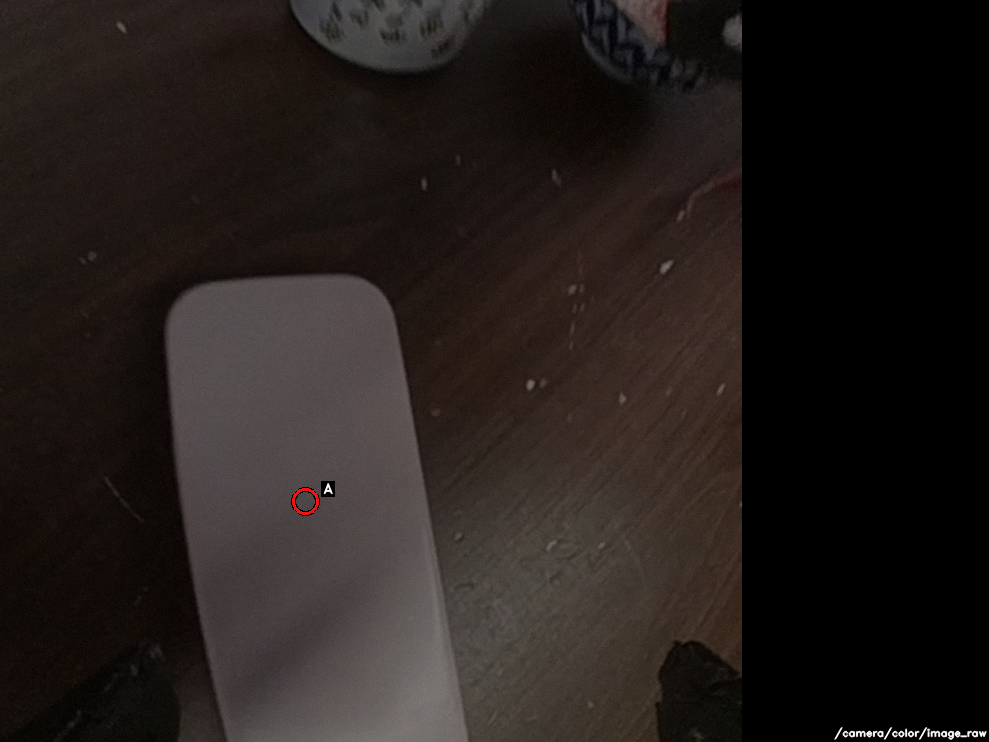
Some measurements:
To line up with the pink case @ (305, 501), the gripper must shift left.
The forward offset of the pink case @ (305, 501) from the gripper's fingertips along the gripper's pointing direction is seven centimetres.
